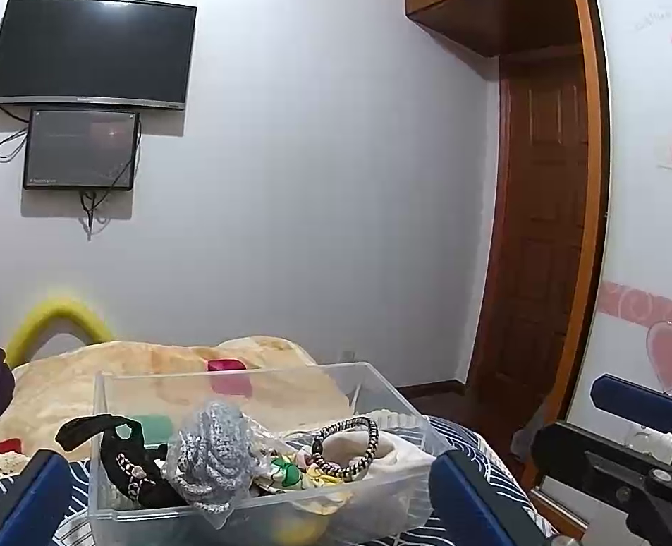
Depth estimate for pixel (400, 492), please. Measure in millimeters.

~270 mm

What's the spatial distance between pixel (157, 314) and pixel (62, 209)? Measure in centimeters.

~54.5 cm

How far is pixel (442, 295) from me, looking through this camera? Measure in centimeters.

~235.2 cm

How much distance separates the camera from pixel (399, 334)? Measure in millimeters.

~2232 mm

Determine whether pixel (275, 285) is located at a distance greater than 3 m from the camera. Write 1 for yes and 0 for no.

0

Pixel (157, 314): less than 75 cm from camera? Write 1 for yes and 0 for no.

0

